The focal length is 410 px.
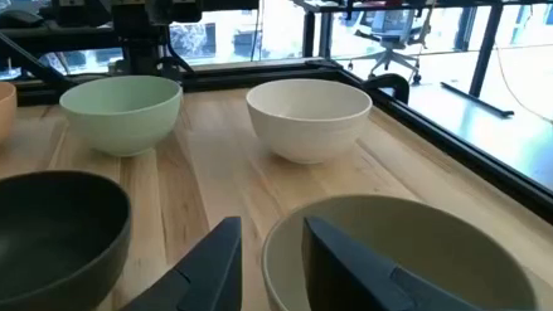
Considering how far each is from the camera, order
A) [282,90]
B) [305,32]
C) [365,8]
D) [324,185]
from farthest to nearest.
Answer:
[305,32]
[365,8]
[282,90]
[324,185]

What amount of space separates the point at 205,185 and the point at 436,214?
0.814 feet

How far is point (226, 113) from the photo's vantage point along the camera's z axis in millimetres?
653

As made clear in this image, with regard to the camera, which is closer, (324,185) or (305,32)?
(324,185)

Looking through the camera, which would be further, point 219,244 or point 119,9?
point 119,9

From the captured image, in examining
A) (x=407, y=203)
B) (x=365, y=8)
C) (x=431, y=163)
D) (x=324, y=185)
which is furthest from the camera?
(x=365, y=8)

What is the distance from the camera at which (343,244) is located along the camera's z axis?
8.7cm

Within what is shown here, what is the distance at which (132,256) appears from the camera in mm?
344

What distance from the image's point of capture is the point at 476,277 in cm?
27.0

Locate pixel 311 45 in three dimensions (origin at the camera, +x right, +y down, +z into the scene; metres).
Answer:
(0.230, -0.737, 2.804)

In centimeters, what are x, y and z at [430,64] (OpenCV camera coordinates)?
(144.1, -85.7, 403.2)

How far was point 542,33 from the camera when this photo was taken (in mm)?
4638

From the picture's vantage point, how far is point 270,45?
357.6cm

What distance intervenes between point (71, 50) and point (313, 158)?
0.810 meters

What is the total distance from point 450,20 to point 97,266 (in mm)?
4495

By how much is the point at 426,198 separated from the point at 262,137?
193 millimetres

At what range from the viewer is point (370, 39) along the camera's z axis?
393.0 cm

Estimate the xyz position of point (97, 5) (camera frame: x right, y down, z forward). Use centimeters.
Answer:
(-25.3, -21.2, 55.8)

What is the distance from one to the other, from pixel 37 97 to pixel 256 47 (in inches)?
107.77

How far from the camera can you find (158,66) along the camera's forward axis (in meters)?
0.717

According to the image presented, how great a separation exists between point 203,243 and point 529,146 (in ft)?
9.873

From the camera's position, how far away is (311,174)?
490 mm

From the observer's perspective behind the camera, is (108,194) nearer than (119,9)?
Yes
